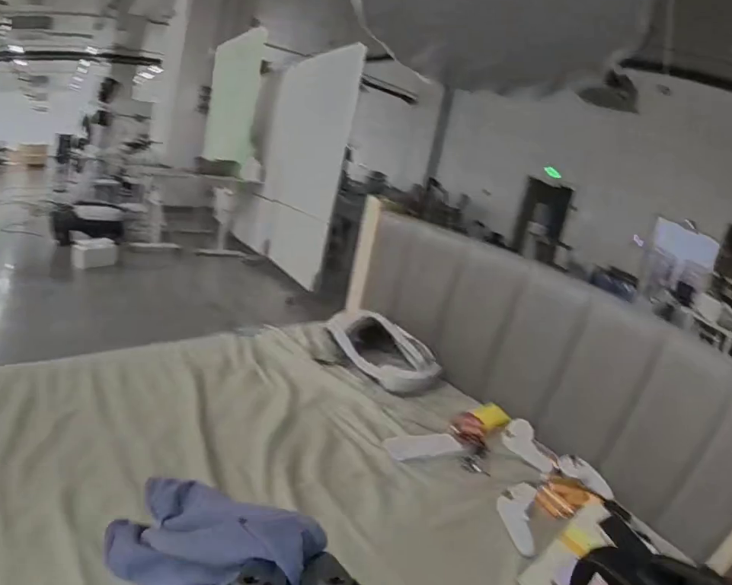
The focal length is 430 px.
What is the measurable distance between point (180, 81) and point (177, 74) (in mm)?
99

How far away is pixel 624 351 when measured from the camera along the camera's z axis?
0.730 metres

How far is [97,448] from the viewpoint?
533 millimetres

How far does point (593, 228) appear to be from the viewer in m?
7.002

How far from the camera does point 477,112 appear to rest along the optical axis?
327.29 inches

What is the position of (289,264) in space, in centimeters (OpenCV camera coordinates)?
(-59.0, -22.6, 333.1)

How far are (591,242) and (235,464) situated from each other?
7764mm

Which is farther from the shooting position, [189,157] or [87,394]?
[189,157]

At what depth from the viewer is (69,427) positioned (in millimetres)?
557

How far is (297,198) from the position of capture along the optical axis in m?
3.229

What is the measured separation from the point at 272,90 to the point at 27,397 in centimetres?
371.2

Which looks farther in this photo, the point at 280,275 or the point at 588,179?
the point at 588,179

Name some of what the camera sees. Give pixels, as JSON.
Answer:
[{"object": "shirt", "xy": [216, 536]}]

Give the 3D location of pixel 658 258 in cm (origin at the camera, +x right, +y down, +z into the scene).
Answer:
(484.2, -76.1, 623.7)

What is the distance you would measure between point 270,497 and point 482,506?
0.345 metres

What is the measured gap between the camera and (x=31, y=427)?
1.715 ft

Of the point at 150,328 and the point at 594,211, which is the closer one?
the point at 150,328

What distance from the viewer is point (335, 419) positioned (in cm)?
77.7
